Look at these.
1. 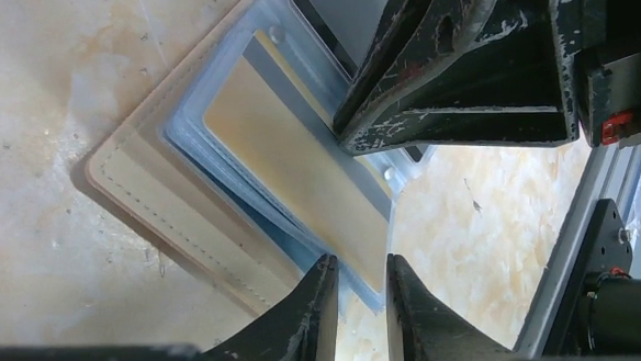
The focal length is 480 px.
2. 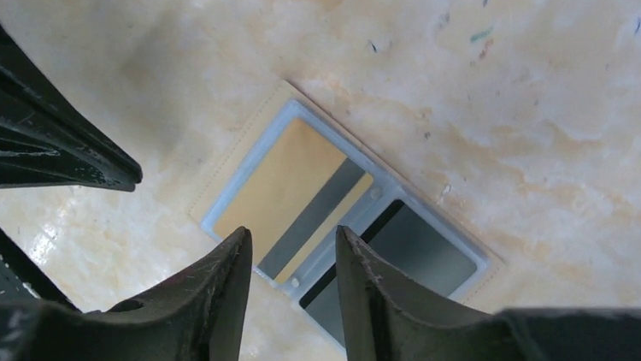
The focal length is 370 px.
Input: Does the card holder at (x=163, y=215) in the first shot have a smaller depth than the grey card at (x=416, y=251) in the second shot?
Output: Yes
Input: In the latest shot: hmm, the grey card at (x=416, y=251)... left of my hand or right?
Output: Right
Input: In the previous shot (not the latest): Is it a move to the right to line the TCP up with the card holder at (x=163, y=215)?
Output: No
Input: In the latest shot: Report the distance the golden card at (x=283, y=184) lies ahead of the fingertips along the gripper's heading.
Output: Roughly 5.1 cm
